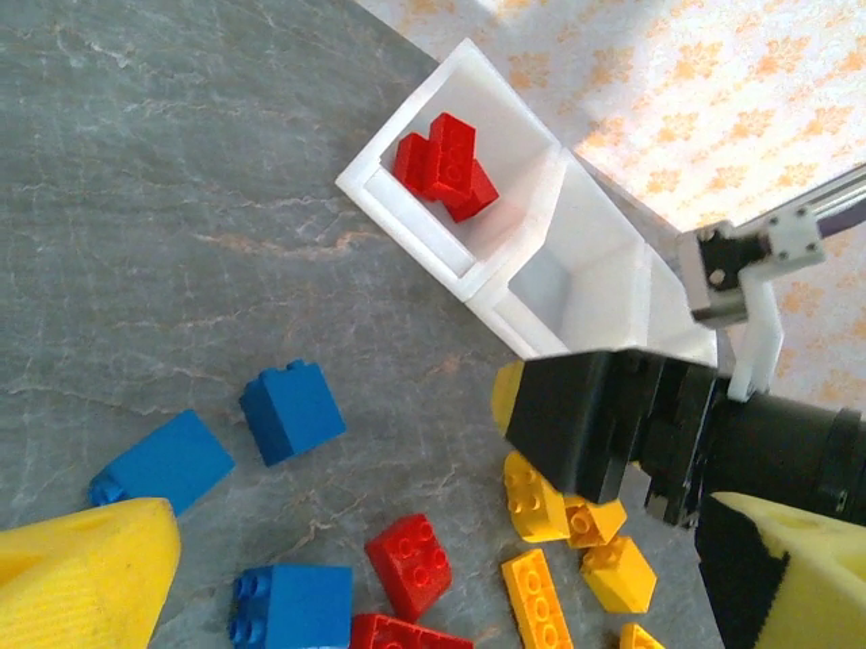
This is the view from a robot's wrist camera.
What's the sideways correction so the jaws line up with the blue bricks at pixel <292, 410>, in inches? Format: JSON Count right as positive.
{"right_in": -2.6}
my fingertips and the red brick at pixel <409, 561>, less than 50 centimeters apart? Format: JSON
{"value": true}
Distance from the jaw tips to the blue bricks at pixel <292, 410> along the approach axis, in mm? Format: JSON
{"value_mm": 139}
